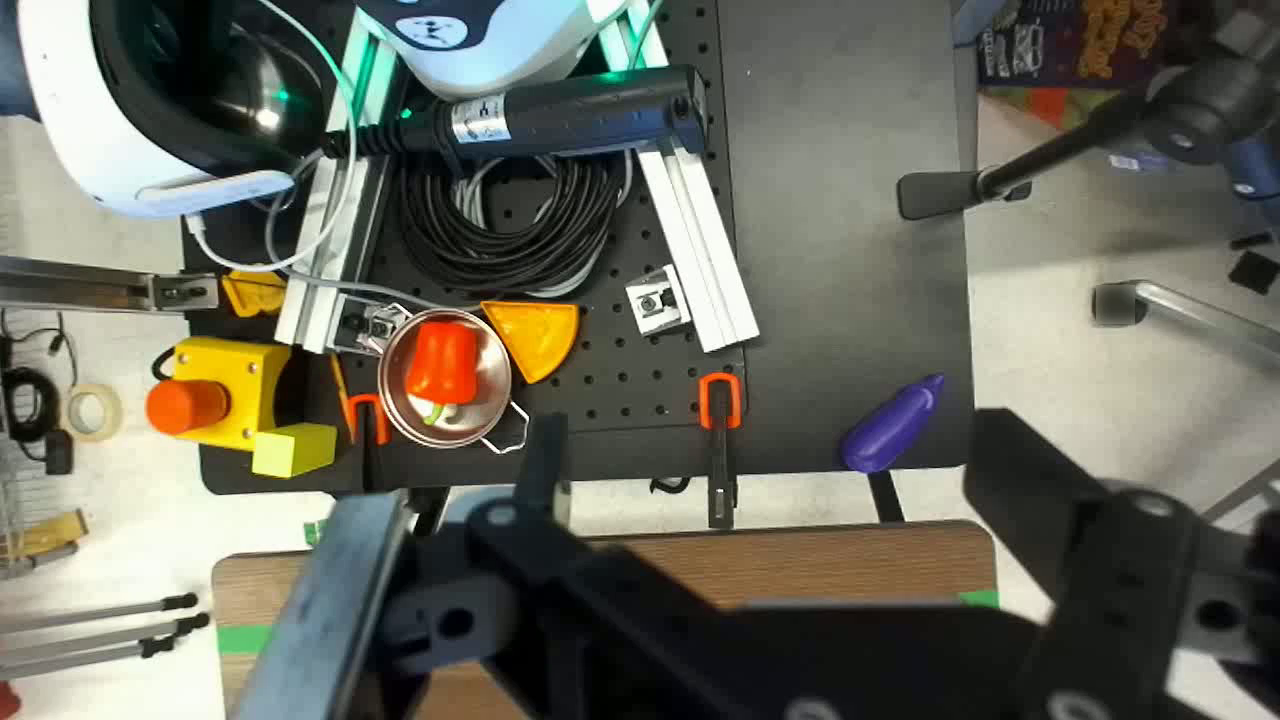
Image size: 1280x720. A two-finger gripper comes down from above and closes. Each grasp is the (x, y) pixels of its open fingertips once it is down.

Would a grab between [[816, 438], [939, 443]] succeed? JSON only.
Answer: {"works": true}

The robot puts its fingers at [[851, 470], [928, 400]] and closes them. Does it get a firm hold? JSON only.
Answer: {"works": false, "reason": "finger_hits_object"}

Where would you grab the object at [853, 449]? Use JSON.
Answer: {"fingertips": [[869, 395], [924, 458]]}

